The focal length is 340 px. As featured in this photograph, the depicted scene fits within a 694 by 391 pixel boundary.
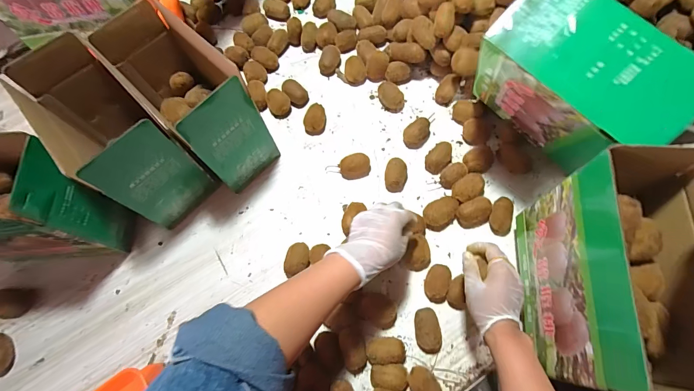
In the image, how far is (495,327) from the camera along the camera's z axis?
16.43 inches

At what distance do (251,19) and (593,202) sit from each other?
2.513ft

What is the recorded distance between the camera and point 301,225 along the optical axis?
63.0 centimetres

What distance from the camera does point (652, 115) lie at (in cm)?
37.0

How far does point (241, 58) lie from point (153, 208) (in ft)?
1.248

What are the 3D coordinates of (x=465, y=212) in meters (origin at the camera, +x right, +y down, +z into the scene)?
(0.210, 0.031, 0.590)

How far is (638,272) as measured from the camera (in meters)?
0.387

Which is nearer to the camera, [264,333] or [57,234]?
[264,333]

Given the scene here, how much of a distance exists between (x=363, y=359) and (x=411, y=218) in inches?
8.96

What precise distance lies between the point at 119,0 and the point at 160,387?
635 mm

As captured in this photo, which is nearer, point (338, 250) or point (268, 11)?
point (338, 250)

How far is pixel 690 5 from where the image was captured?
65.8cm

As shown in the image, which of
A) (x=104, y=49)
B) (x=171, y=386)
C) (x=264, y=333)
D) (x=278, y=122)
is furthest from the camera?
(x=278, y=122)

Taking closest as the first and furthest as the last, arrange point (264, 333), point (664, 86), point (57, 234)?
point (264, 333) → point (664, 86) → point (57, 234)

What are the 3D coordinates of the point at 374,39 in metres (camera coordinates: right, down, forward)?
(0.063, -0.351, 0.758)

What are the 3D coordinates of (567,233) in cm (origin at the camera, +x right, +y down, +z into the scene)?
(27.6, 4.7, 41.4)

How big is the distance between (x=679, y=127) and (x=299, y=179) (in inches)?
21.64

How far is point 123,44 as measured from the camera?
1.788ft

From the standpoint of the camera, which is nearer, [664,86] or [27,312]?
[664,86]

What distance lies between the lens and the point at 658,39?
0.370 m

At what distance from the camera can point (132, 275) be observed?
598mm

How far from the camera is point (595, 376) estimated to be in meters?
0.335

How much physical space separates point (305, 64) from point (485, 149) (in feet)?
1.429
